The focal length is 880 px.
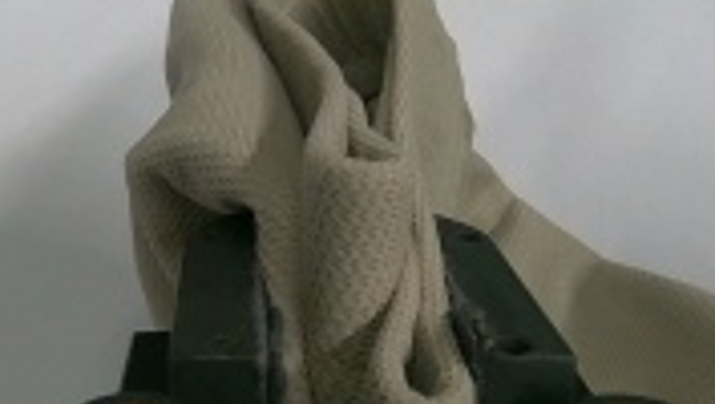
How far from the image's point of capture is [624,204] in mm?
301

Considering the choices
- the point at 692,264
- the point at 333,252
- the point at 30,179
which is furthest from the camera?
the point at 692,264

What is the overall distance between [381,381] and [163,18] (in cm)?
22.7

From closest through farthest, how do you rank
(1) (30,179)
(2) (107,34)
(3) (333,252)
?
(3) (333,252), (1) (30,179), (2) (107,34)

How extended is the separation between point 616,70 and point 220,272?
0.284 meters

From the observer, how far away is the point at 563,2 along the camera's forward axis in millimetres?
359

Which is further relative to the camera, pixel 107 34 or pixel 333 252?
pixel 107 34

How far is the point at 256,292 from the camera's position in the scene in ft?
0.278

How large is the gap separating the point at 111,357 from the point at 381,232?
5.50 inches

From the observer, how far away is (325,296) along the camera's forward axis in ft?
0.275

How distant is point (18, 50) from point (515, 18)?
0.605 feet

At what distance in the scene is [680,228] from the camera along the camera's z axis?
303mm

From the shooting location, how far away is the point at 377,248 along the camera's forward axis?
0.083 m

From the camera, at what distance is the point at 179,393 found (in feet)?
0.243

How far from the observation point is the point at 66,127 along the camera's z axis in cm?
24.3

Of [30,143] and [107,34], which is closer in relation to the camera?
[30,143]

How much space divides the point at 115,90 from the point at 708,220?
20.1 centimetres

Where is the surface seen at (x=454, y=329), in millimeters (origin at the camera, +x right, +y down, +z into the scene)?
(9, 12, 86)

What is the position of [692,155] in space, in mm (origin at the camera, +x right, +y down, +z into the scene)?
(118, -16, 328)

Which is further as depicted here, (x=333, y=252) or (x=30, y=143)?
(x=30, y=143)

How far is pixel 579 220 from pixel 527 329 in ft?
0.700

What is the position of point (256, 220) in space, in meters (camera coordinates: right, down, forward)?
(-0.011, 0.002, 0.094)

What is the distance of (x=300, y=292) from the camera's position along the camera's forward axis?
0.089 metres
